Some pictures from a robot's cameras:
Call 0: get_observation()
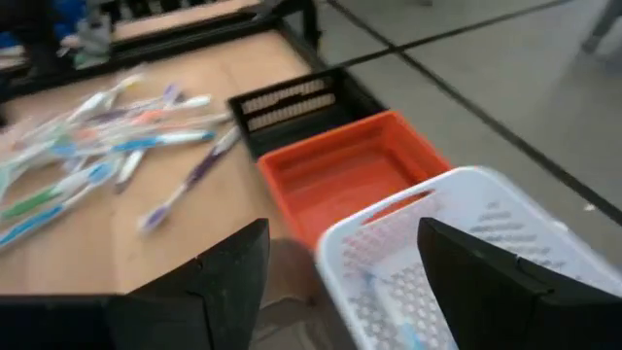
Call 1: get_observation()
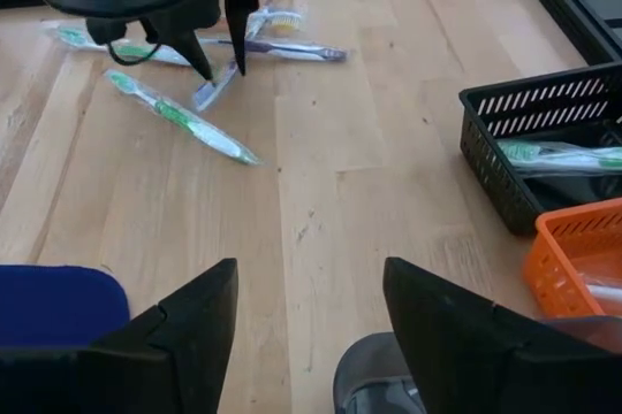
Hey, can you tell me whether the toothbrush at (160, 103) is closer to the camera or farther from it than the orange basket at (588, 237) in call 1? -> Farther
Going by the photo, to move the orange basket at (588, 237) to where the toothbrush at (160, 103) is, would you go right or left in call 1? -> Left
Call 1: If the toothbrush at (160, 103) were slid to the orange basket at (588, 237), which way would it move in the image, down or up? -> Down
